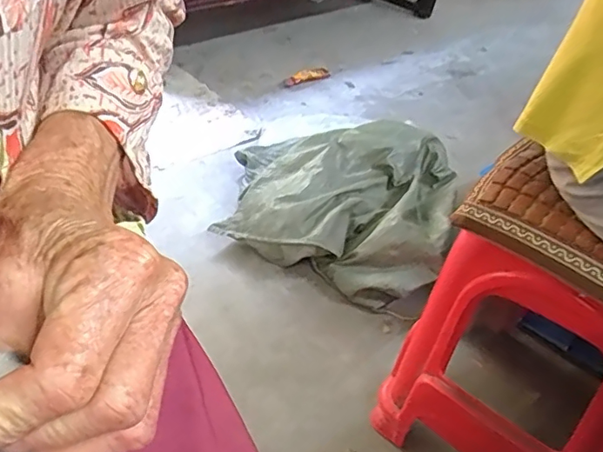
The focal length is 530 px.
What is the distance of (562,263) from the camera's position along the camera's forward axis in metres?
0.595

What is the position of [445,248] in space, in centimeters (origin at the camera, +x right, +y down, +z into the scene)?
(31.4, 5.6, 123.1)

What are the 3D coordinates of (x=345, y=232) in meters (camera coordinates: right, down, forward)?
(0.096, 0.021, 1.263)

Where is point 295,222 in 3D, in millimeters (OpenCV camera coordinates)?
(-19, -2, 1262)

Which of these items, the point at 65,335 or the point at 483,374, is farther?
the point at 483,374

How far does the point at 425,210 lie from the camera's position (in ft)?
4.531

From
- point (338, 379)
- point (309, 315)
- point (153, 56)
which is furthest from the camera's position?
point (309, 315)

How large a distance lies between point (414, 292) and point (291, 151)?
0.527 m

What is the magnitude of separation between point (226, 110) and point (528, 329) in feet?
4.161

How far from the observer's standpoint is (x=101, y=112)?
257mm

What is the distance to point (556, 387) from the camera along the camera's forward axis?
3.660 feet

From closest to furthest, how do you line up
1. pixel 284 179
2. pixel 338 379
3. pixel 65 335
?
pixel 65 335 < pixel 338 379 < pixel 284 179

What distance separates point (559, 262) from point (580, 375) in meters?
0.641

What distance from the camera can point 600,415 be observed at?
0.670 m

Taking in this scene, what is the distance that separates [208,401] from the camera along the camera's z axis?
27.9 cm

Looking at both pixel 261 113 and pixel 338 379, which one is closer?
pixel 338 379

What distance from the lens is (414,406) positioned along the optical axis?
881 mm

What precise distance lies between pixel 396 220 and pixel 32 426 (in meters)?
1.180

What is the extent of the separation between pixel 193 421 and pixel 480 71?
2436 mm

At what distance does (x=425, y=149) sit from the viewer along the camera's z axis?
152.3 centimetres

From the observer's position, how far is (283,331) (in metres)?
1.172

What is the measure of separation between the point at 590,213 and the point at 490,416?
1.134ft
